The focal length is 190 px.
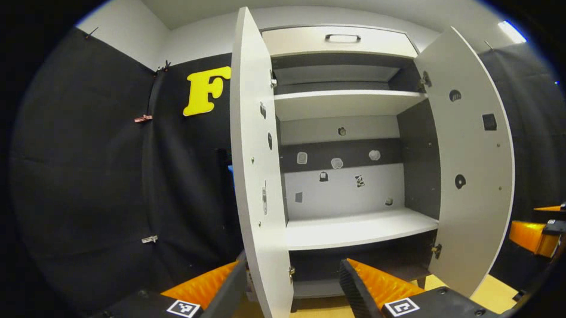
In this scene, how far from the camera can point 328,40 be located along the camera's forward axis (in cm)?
46.1

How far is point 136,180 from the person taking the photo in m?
0.78

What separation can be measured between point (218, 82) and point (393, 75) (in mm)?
852

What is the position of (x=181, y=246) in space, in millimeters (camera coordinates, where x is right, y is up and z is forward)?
(-569, -528, 840)

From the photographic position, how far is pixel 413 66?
1.469 ft

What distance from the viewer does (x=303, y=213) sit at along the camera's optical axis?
722 millimetres

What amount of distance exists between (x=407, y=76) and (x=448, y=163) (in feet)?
1.21

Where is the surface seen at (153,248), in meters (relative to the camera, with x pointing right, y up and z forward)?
(-0.718, -0.531, 0.757)

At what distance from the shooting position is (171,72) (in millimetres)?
949

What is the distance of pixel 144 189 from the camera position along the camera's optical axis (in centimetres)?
80.7

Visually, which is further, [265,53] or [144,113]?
[144,113]

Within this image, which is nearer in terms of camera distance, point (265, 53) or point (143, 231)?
point (265, 53)

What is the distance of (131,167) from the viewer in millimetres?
759

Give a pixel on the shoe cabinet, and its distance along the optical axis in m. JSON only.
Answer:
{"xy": [349, 136], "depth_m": 0.711}

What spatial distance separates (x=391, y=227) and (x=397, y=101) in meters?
0.45

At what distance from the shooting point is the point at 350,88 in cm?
69.9

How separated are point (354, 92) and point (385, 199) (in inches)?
19.54

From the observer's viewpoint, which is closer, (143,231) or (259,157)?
(259,157)
